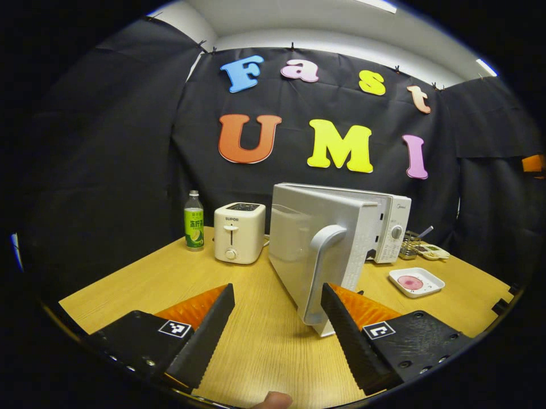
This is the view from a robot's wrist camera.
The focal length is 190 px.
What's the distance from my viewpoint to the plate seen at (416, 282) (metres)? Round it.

0.34 metres.

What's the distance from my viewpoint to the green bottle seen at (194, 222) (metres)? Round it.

0.49 metres.

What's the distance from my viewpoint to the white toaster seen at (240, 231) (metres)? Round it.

0.45 metres.

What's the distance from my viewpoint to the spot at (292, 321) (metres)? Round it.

0.25 metres.

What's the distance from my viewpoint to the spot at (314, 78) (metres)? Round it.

0.79 metres.

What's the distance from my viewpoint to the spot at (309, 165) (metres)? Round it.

0.84 metres.

